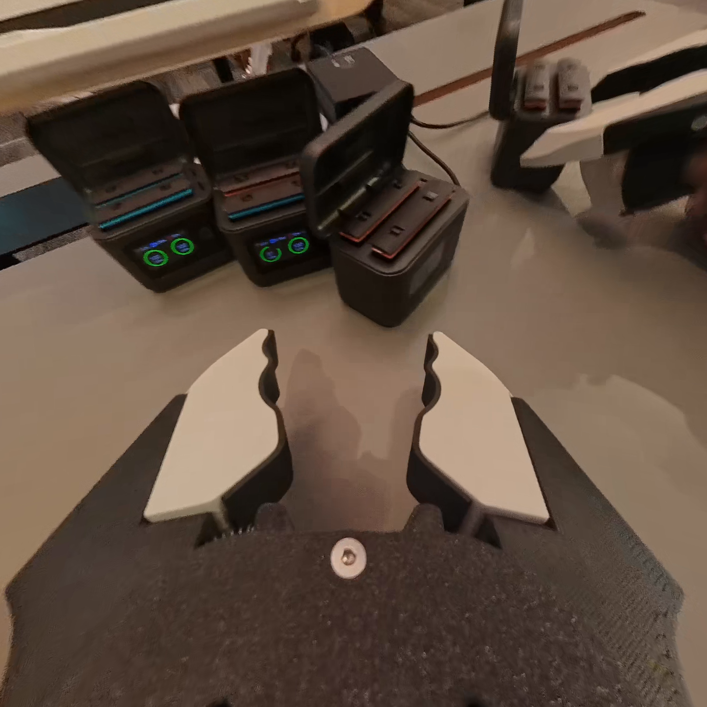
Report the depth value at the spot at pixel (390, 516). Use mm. 137 mm.
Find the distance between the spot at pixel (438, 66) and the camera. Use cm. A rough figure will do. Estimated at 33 cm.
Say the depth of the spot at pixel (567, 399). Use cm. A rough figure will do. It's 15 cm away.
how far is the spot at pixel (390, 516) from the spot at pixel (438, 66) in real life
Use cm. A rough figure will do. Around 45 cm, point to point.
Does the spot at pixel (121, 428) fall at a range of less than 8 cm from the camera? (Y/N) N
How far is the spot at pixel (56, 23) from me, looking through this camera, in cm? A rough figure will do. Somewhere near 16 cm.
